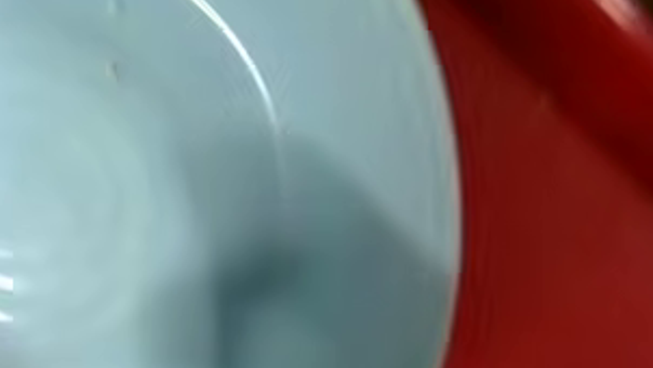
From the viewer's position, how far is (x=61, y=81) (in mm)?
118

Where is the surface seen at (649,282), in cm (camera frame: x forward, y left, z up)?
(13.1, -5.9, -1.8)

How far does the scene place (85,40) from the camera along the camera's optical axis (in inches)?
4.63

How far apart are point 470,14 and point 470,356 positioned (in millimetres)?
62

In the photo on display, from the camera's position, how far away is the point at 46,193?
0.119m

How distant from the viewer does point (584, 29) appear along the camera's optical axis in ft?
0.394

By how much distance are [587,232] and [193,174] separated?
7.2 centimetres

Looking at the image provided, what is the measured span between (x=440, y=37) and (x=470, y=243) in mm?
38

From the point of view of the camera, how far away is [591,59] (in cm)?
12.2

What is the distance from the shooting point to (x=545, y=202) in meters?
0.130

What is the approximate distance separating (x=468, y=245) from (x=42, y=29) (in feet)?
0.276

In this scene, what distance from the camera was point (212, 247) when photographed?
0.118 m

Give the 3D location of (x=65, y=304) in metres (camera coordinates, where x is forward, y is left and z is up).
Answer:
(0.119, 0.045, -0.021)

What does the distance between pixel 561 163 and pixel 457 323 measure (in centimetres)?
3.5

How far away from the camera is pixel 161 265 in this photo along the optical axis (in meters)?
0.120

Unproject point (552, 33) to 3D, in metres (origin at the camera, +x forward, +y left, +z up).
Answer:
(0.124, -0.039, 0.026)

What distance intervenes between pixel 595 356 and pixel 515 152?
40mm

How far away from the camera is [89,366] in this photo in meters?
0.119
